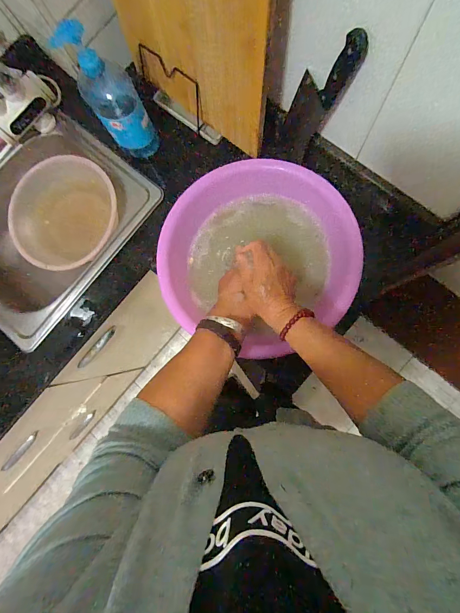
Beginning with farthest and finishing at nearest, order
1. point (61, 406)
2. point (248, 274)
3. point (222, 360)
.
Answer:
point (61, 406), point (248, 274), point (222, 360)

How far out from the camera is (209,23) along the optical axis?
43.4 centimetres

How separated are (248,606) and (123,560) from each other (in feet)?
0.23

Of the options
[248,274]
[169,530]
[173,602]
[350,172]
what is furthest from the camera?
[350,172]

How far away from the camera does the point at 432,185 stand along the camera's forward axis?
19.10 inches

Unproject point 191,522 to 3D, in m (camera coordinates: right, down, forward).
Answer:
(-0.024, 0.134, 0.190)

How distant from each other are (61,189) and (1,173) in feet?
0.42

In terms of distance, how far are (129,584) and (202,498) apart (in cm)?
6.0

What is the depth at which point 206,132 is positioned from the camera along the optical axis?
0.62m

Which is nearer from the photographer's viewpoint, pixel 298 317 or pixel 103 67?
pixel 298 317

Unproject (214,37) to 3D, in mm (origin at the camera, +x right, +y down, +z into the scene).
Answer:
(-22, -391, 443)

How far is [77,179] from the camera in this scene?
2.535 ft

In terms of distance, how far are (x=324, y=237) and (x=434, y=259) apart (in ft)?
0.63

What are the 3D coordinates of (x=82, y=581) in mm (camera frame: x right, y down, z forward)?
(-79, 146, 163)

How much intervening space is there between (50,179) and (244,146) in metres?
0.50

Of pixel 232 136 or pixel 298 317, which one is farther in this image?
pixel 232 136

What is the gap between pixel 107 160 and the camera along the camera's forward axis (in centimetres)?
66.0

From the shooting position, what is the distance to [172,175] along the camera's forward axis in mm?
686

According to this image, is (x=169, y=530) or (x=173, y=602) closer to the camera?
(x=173, y=602)

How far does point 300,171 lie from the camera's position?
1.723ft

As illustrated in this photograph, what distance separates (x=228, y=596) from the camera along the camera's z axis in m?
0.15

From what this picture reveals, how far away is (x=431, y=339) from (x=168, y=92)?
685 millimetres

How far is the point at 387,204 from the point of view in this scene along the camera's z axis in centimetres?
56.1
